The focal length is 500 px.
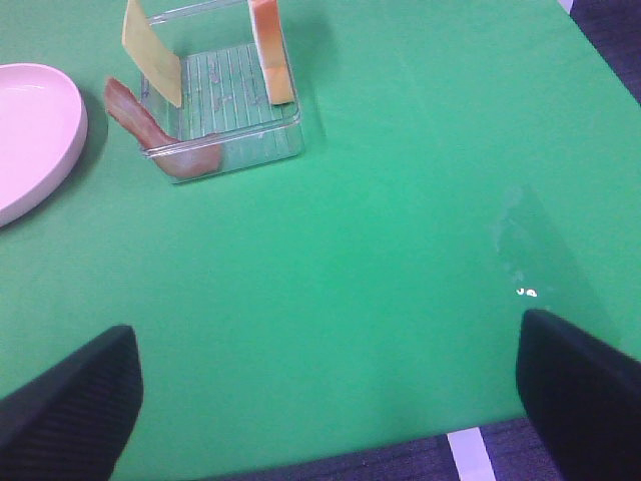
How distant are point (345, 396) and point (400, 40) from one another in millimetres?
347

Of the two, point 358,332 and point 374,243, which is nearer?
point 358,332

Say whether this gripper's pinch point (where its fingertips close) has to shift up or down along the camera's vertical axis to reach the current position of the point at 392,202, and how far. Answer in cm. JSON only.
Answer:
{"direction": "up", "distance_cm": 4.7}

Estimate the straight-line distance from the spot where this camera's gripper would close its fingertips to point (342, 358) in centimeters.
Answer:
21.8

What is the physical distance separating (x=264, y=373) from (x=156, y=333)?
0.285ft

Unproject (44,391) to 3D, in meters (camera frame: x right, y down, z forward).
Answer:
(-0.048, 0.029, 0.087)

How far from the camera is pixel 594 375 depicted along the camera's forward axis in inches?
3.56

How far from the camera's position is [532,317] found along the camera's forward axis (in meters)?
0.113

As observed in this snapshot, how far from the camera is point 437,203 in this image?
1.269 feet

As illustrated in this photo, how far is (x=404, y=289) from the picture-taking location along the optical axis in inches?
13.84

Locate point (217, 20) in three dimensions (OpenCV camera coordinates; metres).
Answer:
(-0.108, -0.213, 0.530)

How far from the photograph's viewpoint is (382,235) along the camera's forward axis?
37.8 centimetres

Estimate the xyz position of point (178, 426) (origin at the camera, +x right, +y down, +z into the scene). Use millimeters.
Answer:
(-90, 129, 321)

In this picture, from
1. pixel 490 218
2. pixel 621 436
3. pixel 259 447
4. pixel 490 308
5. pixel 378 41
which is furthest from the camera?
pixel 378 41

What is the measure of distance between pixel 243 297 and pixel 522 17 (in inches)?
14.93

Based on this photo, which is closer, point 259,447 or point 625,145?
point 259,447

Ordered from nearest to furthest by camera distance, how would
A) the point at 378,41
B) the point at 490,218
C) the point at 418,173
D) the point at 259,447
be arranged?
1. the point at 259,447
2. the point at 490,218
3. the point at 418,173
4. the point at 378,41

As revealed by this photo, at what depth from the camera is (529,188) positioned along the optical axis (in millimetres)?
383

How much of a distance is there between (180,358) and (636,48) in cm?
155.9

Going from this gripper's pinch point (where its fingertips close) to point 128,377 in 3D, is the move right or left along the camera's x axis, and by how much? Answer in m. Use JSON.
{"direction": "left", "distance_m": 0.043}

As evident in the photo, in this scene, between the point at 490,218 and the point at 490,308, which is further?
the point at 490,218

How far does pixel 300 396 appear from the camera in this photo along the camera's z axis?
321mm

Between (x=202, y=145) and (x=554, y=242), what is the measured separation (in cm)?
27.0

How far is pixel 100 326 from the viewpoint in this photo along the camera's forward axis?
36.7cm

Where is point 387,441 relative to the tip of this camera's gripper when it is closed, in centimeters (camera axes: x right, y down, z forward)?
(3.9, 9.9, 18.0)

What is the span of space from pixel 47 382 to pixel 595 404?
0.322 ft

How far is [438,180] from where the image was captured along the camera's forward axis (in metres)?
0.399
